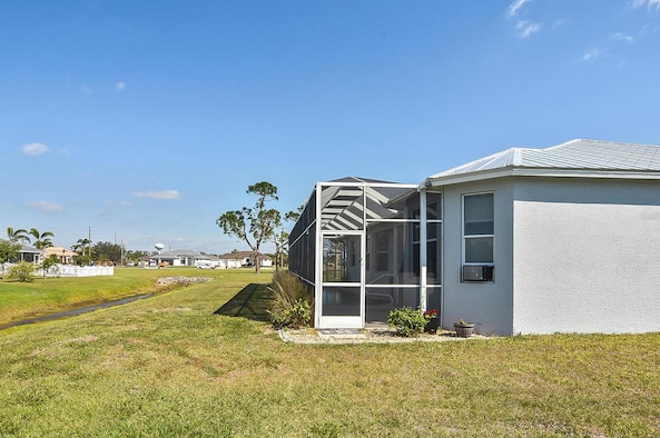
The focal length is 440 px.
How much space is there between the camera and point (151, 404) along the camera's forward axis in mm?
5038

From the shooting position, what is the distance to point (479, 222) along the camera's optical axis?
9699 mm

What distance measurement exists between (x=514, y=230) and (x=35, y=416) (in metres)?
8.29

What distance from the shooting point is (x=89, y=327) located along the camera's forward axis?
1093 cm

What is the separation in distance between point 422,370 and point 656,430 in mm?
2838

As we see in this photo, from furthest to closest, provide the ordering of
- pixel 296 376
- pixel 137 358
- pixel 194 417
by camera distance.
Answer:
pixel 137 358 → pixel 296 376 → pixel 194 417

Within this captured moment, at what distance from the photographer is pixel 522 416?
4.64 m

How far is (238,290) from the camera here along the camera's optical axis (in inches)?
961

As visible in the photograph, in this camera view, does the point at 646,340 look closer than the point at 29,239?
Yes

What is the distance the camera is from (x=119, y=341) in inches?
346

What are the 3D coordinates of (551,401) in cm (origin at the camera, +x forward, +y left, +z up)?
(507, -253, -209)

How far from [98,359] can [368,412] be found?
4.89 m

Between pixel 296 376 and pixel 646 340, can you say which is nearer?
pixel 296 376

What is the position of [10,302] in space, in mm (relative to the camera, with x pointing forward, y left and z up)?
(19609, 14132, -3719)

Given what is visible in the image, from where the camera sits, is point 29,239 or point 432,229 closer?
point 432,229

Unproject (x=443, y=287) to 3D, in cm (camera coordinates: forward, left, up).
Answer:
(1026, -263, -158)

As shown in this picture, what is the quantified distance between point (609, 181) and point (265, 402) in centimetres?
824

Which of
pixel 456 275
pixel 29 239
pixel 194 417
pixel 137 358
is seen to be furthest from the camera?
pixel 29 239

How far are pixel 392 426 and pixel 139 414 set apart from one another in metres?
2.65

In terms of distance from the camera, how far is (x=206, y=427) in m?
4.32

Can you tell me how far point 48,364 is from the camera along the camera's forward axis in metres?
7.00

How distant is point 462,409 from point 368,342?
146 inches

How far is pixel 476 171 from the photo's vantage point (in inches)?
368
